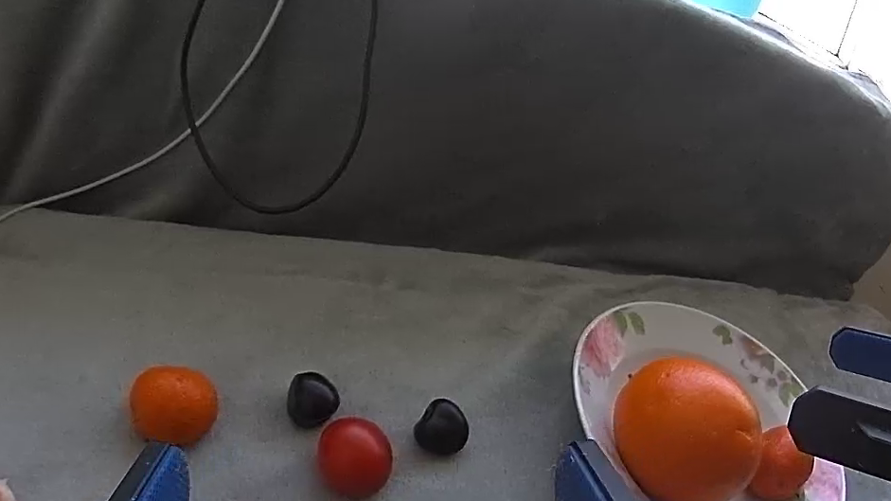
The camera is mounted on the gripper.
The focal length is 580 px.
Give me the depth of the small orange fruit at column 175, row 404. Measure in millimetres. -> 216 millimetres
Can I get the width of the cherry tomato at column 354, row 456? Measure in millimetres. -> 30 millimetres
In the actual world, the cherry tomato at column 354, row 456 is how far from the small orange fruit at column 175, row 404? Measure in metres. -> 0.073 metres
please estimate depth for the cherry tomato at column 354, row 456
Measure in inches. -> 8.7 inches
